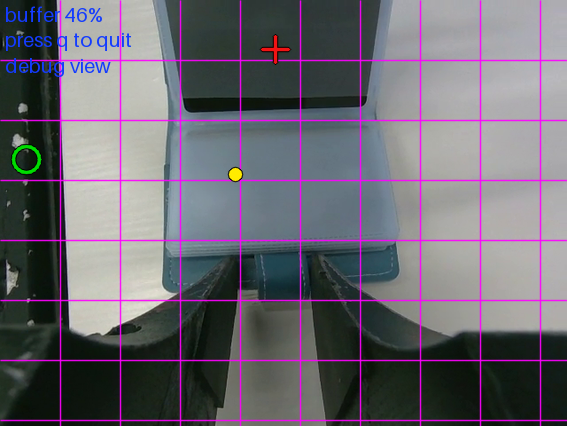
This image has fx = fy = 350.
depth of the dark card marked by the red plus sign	0.148 metres
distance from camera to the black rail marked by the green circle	0.162 metres
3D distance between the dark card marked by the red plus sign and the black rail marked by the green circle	0.127 metres
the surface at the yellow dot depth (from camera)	0.152 metres
